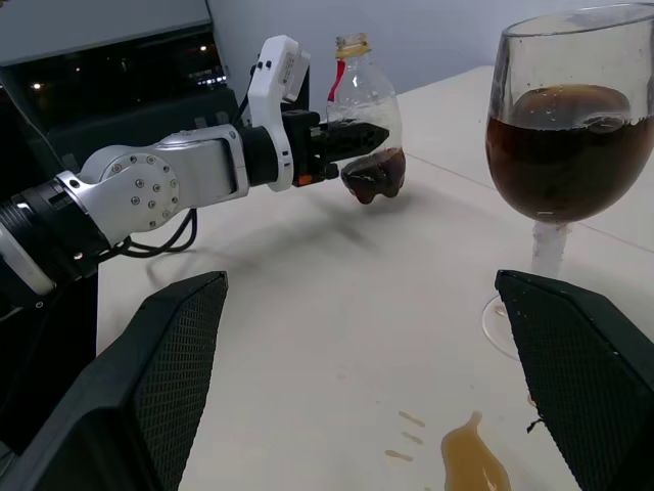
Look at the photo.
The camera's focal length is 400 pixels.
Question: how much further is the dark brown drink at 373,177 than the spot at pixel 540,118 from the cam
Measure in inches.
Answer: Roughly 8.4 inches

Question: Give the depth of the spot at pixel 426,467 relative to the camera. Measure in inches.
Answer: Roughly 7.8 inches

Question: Where along the depth axis is the spot at pixel 599,35, counting from the camera? Measure in inches.
Answer: Roughly 5.7 inches

Question: I want to know how far the spot at pixel 540,118 is from the dark brown drink at 373,177. Measure in inches.
Answer: Roughly 8.6 inches

Question: Guess how far the spot at pixel 523,476 is from the lens. Measure in inches.
Answer: Roughly 7.3 inches

Question: Tell me how far into the scene the spot at pixel 252,241 sits, measured from the camera. Measure in inches.
Answer: Roughly 15.9 inches

Question: Give me the depth of the spot at pixel 344,347. Measure in inches.
Answer: Roughly 10.6 inches

